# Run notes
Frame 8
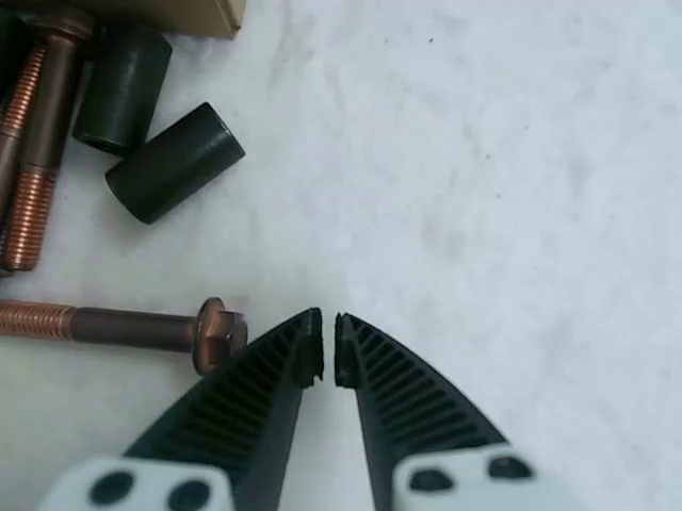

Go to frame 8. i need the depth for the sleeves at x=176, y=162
I'd say 13.1 cm.
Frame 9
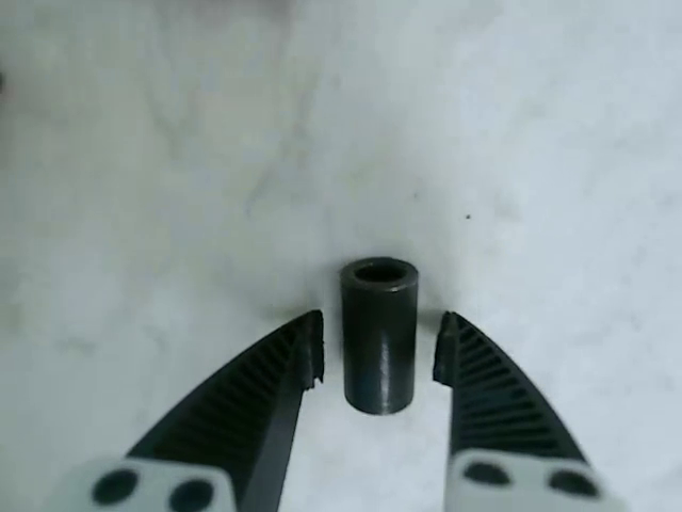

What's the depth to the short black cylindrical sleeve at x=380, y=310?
About 10.8 cm.
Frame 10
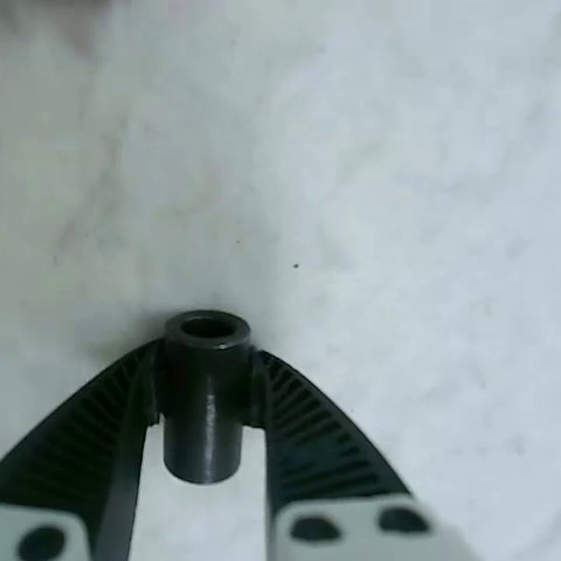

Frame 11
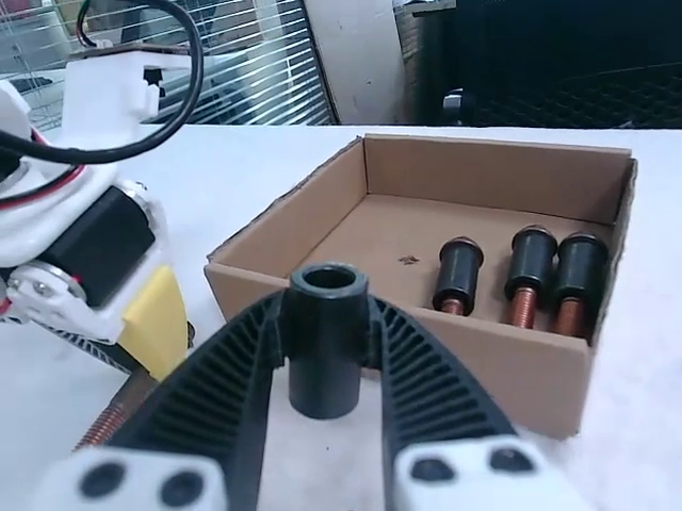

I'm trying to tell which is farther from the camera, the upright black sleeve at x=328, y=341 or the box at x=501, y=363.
It's the box.
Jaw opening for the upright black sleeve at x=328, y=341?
2.1 cm wide.
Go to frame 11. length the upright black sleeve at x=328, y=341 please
3.9 cm end to end.
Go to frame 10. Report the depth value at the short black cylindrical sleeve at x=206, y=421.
Maybe 11.1 cm.
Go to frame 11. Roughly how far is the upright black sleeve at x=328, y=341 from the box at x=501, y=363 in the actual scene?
Straight line: 7.0 cm.
